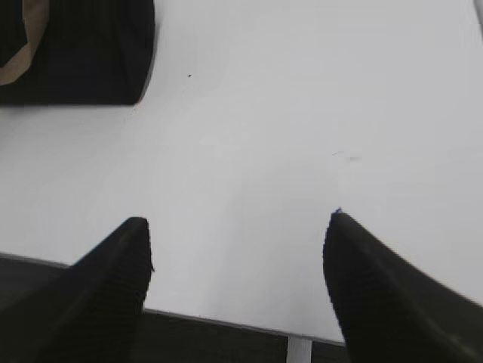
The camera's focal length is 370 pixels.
### What forward distance along the tool axis separates the fingertips from the bag at (24, 18), in mm? Reply in plain English.
Still 258 mm.

### Left or right of the gripper: the bag at (24, 18)? Reply in plain English.
Should be left.

### Find the gripper-frame vertical offset from the pointing axis to the bag at (24, 18). (in mm) Reply in plain English.
Should be 57 mm up.

